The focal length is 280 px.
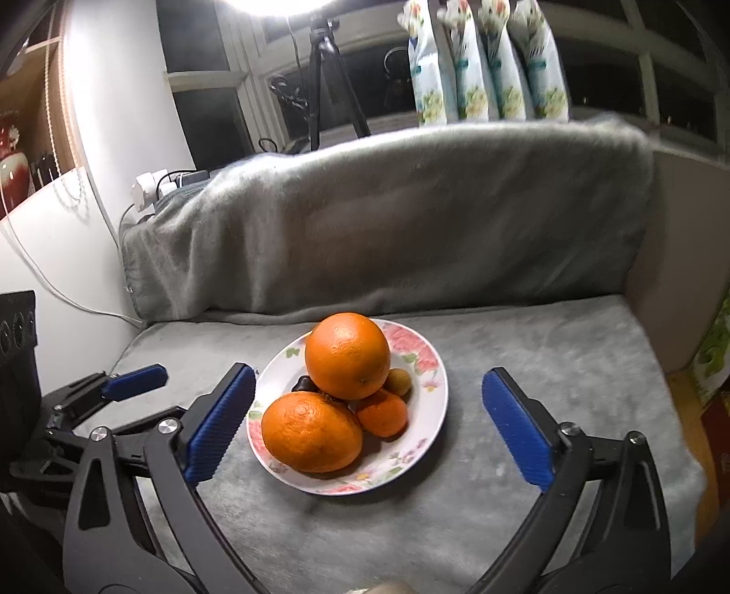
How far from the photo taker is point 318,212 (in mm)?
276

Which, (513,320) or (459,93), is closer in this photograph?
(513,320)

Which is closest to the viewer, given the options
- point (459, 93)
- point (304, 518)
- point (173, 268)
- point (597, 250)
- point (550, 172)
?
point (304, 518)

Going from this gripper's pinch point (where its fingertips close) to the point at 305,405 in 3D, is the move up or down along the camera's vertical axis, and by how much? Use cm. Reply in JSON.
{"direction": "down", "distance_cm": 4.2}

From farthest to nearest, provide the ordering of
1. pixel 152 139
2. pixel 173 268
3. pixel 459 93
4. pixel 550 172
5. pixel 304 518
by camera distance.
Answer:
pixel 152 139 > pixel 173 268 > pixel 459 93 > pixel 550 172 > pixel 304 518

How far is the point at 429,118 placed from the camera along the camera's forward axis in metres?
0.35

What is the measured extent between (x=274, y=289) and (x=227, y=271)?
0.08m

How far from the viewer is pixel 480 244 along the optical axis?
26.3cm

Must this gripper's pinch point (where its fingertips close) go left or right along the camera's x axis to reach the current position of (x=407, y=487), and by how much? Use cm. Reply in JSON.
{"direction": "right", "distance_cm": 2.8}

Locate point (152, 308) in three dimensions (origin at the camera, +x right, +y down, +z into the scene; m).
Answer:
(-0.415, 0.038, 0.427)

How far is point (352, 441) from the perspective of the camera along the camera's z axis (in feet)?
0.56

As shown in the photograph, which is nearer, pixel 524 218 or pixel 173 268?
pixel 524 218

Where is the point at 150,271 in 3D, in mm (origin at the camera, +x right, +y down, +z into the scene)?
(-401, -31, 408)

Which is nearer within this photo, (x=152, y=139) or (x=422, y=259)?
(x=422, y=259)

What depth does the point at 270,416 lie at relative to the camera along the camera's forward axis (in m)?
0.17

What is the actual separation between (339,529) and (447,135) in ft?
1.08

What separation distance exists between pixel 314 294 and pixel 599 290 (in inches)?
13.92

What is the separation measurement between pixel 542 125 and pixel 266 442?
35.1cm

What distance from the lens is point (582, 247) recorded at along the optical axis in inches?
9.02

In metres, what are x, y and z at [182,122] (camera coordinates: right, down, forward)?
(-0.560, -0.503, 0.605)

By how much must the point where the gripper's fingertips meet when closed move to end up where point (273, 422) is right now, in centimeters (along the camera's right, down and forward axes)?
(-6.5, 5.4, 3.8)

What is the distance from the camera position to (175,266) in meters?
0.37

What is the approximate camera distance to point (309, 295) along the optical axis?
0.35m

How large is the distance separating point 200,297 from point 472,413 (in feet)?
1.31

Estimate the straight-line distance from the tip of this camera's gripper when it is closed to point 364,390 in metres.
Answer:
0.07

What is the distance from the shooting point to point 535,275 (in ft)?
0.86

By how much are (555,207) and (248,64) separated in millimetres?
1145
